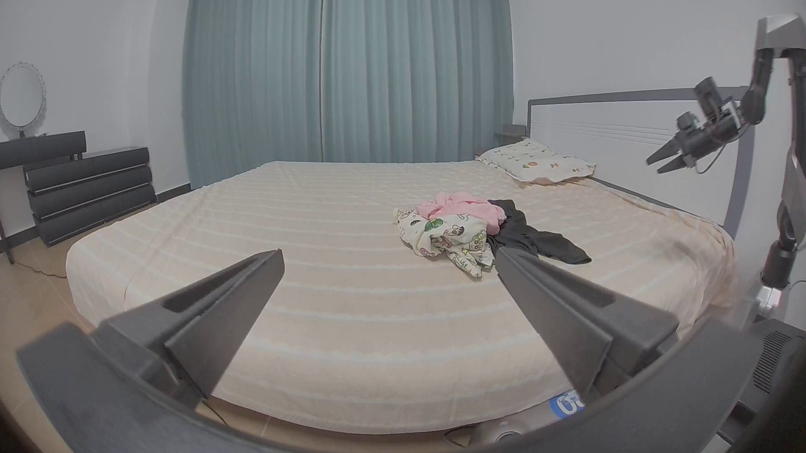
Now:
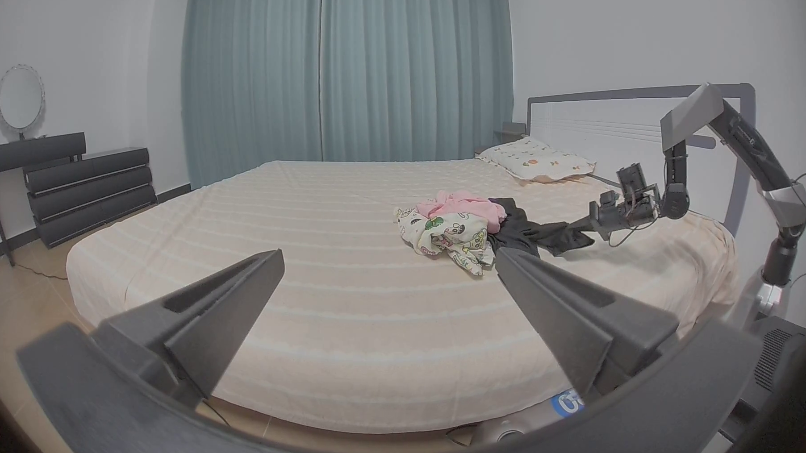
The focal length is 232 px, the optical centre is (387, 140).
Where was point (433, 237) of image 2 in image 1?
[432, 239]
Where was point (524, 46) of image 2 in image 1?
[525, 48]
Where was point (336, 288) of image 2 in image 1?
[335, 289]
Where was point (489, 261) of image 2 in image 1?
[488, 263]
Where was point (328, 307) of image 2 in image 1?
[328, 308]
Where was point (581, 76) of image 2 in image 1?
[581, 78]
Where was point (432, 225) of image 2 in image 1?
[432, 227]
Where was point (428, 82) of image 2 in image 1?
[428, 84]
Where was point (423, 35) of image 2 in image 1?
[424, 37]
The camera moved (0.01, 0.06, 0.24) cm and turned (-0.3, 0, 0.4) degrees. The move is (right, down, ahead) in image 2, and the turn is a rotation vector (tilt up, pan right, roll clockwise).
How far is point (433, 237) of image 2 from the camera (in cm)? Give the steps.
In image 1: (432, 239)
Lens distortion: small
With the camera's turn undone = (432, 239) rotated by (0.3, 0, -0.4) degrees = (433, 237)
Shift in x = 433 - 433 = 0 px, too small to triangulate
Estimated depth ~ 50.4 cm
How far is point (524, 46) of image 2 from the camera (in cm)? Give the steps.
In image 1: (525, 48)
Lens distortion: too large to triangulate
Estimated depth ~ 162.3 cm
